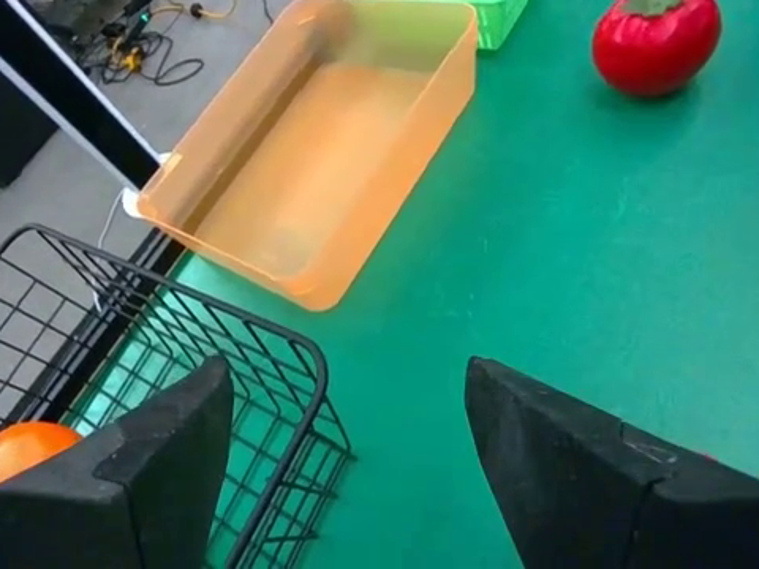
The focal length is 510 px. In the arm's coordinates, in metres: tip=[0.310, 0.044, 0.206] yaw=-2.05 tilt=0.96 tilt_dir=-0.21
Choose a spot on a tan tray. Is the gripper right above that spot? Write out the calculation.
Tan tray: at (277, 190)
Where the gripper would land: (463, 518)
Error right in the image ~ -0.117 m
Error up in the image ~ 0.274 m
Image right, in the arm's axes = (cos(yaw), sin(yaw)) = (cos(-2.05), sin(-2.05)) = (-0.461, -0.887)
Image up, in the arm's axes = (-sin(yaw), cos(yaw)) = (0.887, -0.461)
Move = error right * image right + error up * image up = -0.117 * (-0.461, -0.887) + 0.274 * (0.887, -0.461) = (0.297, -0.023) m
Goal = tip + move = (0.310, 0.044) + (0.297, -0.023) = (0.607, 0.021) m
Distance to move = sqrt(0.297**2 + (-0.023)**2) = 0.298 m
Lined up (within 0.02 m)? 0.298 >= 0.02, so no
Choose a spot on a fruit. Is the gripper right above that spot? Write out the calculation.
Fruit: at (32, 441)
Where the gripper would land: (463, 518)
Error right in the image ~ -0.269 m
Error up in the image ~ 0.054 m
Image right, in the arm's axes = (cos(yaw), sin(yaw)) = (cos(-2.05), sin(-2.05)) = (-0.461, -0.887)
Image up, in the arm's axes = (-sin(yaw), cos(yaw)) = (0.887, -0.461)
Move = error right * image right + error up * image up = -0.269 * (-0.461, -0.887) + 0.054 * (0.887, -0.461) = (0.172, 0.214) m
Goal = tip + move = (0.310, 0.044) + (0.172, 0.214) = (0.482, 0.258) m
Distance to move = sqrt(0.172**2 + 0.214**2) = 0.275 m
Lined up (within 0.02 m)? 0.275 >= 0.02, so no
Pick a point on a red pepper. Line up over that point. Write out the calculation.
Red pepper: at (657, 33)
Where the gripper would land: (463, 518)
Error right in the image ~ 0.165 m
Error up in the image ~ 0.257 m
Image right, in the arm's axes = (cos(yaw), sin(yaw)) = (cos(-2.05), sin(-2.05)) = (-0.461, -0.887)
Image up, in the arm's axes = (-sin(yaw), cos(yaw)) = (0.887, -0.461)
Move = error right * image right + error up * image up = 0.165 * (-0.461, -0.887) + 0.257 * (0.887, -0.461) = (0.152, -0.265) m
Goal = tip + move = (0.310, 0.044) + (0.152, -0.265) = (0.462, -0.221) m
Distance to move = sqrt(0.152**2 + (-0.265)**2) = 0.305 m
Lined up to begin with (within 0.02 m)? 0.305 >= 0.02, so no
